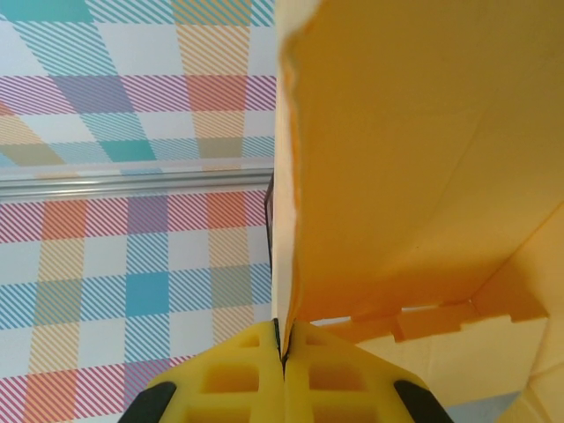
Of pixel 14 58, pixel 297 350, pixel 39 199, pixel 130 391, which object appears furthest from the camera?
pixel 39 199

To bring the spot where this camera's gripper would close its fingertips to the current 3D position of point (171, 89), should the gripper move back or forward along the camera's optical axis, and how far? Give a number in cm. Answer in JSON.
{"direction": "forward", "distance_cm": 41.3}

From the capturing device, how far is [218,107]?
1.835 ft

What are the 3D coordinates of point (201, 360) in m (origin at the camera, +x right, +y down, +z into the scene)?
(-0.015, 0.030, 0.070)

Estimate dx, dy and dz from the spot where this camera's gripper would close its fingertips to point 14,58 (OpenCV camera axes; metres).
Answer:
(-0.326, -0.225, 0.330)

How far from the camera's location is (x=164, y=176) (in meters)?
0.775

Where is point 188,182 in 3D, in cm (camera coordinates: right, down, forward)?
(-20.2, -6.7, 78.0)

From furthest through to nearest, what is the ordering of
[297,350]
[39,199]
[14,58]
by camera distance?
[39,199] → [14,58] → [297,350]

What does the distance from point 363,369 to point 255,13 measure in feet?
1.375

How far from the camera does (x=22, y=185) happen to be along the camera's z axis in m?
0.738

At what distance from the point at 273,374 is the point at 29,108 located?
0.615m

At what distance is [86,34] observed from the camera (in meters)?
0.399

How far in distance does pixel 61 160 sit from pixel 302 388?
0.763m

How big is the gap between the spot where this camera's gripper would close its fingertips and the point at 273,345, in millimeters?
18

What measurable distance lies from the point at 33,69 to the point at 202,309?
505 millimetres

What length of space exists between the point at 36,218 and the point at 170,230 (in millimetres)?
284

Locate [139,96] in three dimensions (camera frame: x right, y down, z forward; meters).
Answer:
(-0.207, -0.174, 0.514)

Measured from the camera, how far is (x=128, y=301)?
71.1 centimetres

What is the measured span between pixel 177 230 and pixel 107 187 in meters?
0.179

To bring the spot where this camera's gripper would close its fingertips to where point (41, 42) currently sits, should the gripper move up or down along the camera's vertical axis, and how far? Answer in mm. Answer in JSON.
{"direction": "up", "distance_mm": 235}

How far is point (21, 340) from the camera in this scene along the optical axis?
2.174 feet

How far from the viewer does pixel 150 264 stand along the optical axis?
74.0cm

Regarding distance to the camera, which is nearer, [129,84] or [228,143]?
[129,84]

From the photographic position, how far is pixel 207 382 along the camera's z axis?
6.6 centimetres

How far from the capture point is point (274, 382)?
0.202 feet

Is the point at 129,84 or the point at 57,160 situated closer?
the point at 129,84

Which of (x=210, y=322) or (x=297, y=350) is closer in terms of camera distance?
(x=297, y=350)
